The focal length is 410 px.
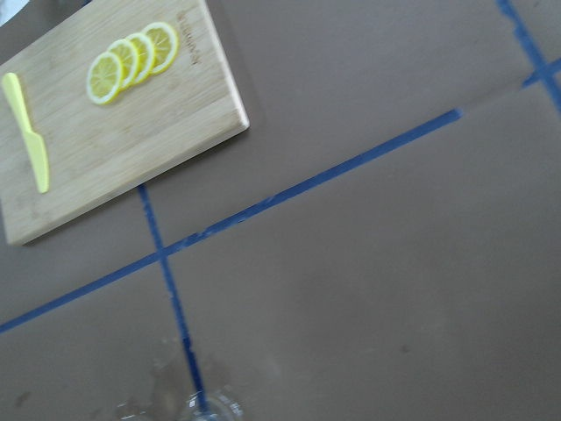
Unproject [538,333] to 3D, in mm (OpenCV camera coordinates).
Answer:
(203, 99, 320)

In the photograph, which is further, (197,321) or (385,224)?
(197,321)

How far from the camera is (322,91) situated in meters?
0.402

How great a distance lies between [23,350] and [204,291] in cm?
25.5

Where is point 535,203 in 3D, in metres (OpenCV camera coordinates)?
(0.207, -0.005, 0.331)

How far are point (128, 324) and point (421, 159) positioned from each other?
1.137ft

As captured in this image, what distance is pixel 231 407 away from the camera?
392mm

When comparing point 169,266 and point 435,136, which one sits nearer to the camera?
point 435,136

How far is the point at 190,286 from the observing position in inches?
16.63

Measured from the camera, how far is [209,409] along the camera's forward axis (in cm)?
39.9

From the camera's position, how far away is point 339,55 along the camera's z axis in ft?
1.315

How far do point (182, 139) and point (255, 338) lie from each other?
0.216m

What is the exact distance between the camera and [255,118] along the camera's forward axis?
1.384ft

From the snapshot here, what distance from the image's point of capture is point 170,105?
43.8 centimetres

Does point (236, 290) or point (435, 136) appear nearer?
point (435, 136)

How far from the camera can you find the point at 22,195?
0.492 m

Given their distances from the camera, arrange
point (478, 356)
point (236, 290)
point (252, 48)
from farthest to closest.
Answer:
point (252, 48) > point (236, 290) > point (478, 356)

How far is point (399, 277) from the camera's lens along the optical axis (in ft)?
1.177

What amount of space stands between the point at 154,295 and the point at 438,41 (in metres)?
0.378

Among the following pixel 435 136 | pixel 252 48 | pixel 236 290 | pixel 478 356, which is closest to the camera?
pixel 478 356

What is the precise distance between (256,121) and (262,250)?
0.134 meters

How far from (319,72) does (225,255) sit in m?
0.208

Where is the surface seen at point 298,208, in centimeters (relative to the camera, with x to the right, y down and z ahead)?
(1.6, -0.1, 39.5)
